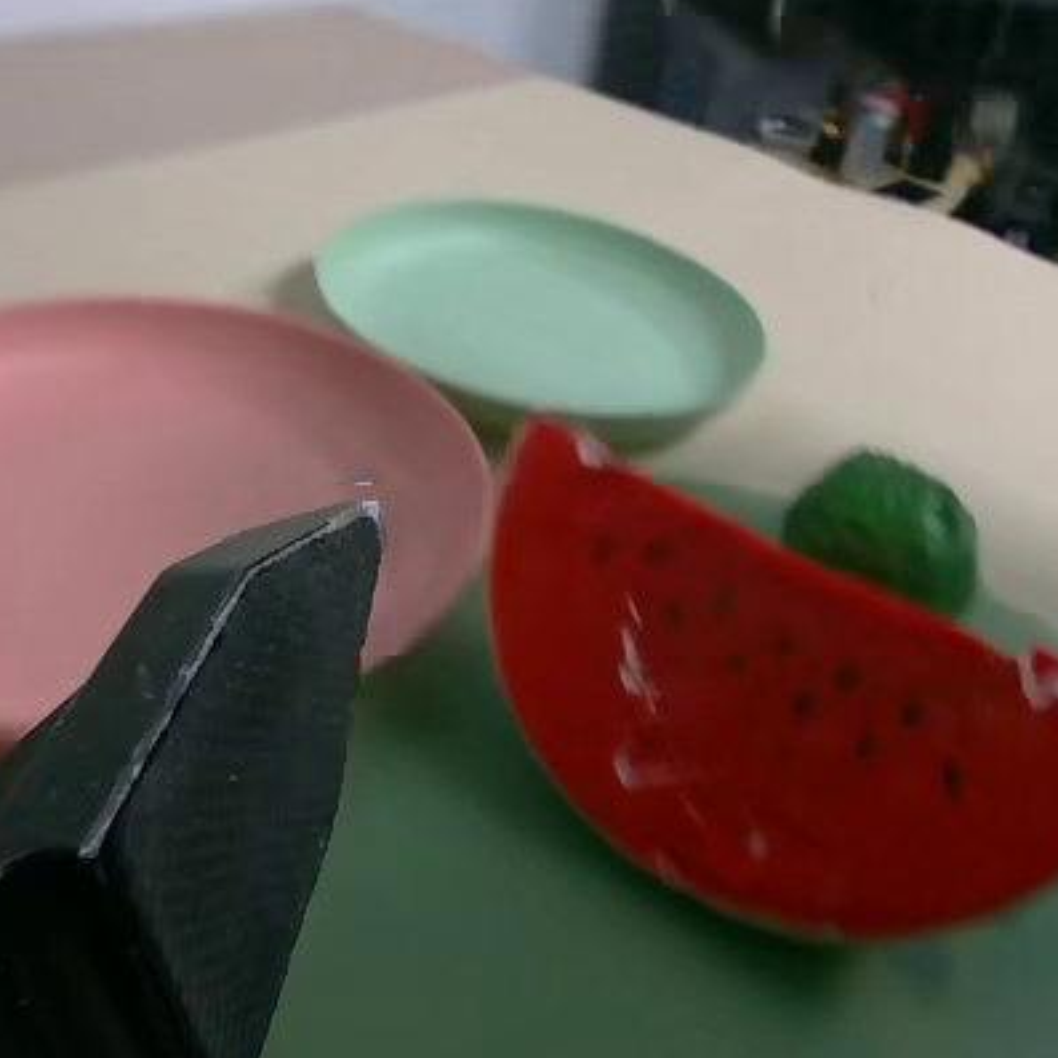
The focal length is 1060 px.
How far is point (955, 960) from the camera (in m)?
0.24
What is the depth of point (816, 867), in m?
0.22
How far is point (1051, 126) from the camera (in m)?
0.22
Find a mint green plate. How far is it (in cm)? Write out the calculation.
Position in the image: (534, 307)
Edge pixels: (314, 270), (758, 369)
Size in the image = sqrt((758 - 314)**2 + (369 - 270)**2) = 455 px
Real size ~ 18.5 cm
Depth = focal length * real size / size in the image = 1060 * 18.5 / 455 = 43.1 cm
